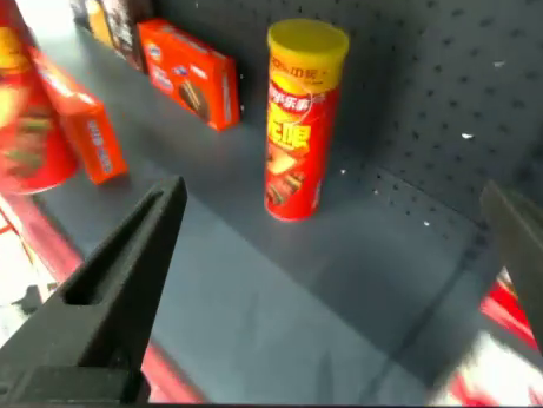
please estimate depth for point (x=153, y=283)
[A] 14.2 cm [B] 6.7 cm [C] 9.7 cm
[C]
How do point (x=2, y=24) and point (x=296, y=342) compare, which is closer to the camera?
[A] point (x=296, y=342) [B] point (x=2, y=24)
[B]
Say the depth of point (x=502, y=320).
[A] 18.8 cm [B] 35.1 cm
[B]
i need the depth for point (x=312, y=87)
[A] 106.6 cm [B] 57.8 cm [C] 196.9 cm [D] 31.3 cm
[D]
What depth would a depth sensor at the camera report for point (x=176, y=195)?
[A] 36.9 cm [B] 11.2 cm [C] 67.0 cm [D] 20.4 cm
[B]
Distance of point (x=454, y=179) from the lens?
[A] 65.4 cm [B] 36.9 cm
[B]
I need the actual distance from point (x=296, y=342) to point (x=312, y=87), not the on-screen one.
[A] 66.4 cm [B] 38.6 cm [C] 22.4 cm [D] 13.0 cm
[C]
